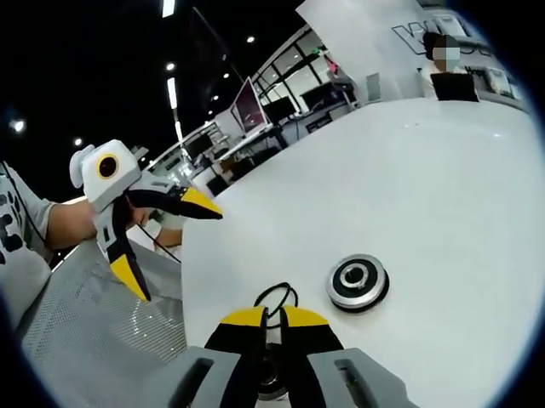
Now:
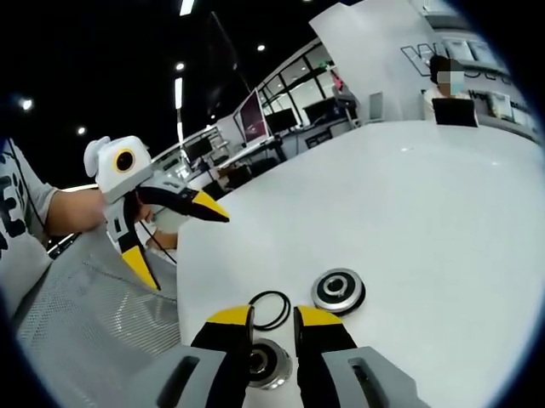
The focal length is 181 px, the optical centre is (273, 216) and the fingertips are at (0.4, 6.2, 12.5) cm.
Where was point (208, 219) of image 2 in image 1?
[200, 217]
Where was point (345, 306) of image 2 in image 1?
[368, 299]
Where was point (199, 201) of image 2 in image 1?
[188, 198]
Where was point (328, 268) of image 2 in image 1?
[343, 255]
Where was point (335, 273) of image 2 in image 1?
[353, 260]
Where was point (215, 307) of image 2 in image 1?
[226, 307]
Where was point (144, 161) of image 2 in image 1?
[128, 165]
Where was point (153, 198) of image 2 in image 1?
[144, 201]
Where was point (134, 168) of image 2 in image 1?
[119, 173]
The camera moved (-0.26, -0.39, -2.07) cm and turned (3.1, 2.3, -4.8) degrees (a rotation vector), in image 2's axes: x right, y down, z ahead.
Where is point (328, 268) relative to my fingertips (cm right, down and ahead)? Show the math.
In image 1: (343, 255)
Lens distortion: small
Without the rotation = (343, 255) rotated by (-3.1, -2.3, 4.8) degrees = (332, 270)
Parallax in x = 332 - 328 = 4 px, too small to triangulate
Depth by eye ≈ 17.4 cm
Right of the camera ≈ 5.6 cm
Down from the camera ≈ 5.3 cm
From the fingertips = (right, down, depth) - fingertips = (5.6, 5.3, 17.4) - (0.4, 6.2, 12.5) = (5.2, -0.9, 4.9) cm
Would closing now pinch that exact spot? no
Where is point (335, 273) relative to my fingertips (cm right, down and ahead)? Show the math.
In image 1: (353, 260)
Lens distortion: small
Without the rotation = (353, 260) rotated by (-3.1, -2.3, 4.8) degrees = (341, 276)
Parallax in x = 341 - 335 = 6 px, too small to triangulate
Depth by eye ≈ 14.1 cm
Right of the camera ≈ 5.2 cm
Down from the camera ≈ 4.8 cm
From the fingertips = (right, down, depth) - fingertips = (5.2, 4.8, 14.1) - (0.4, 6.2, 12.5) = (4.8, -1.4, 1.6) cm
Would closing now pinch that exact spot? no
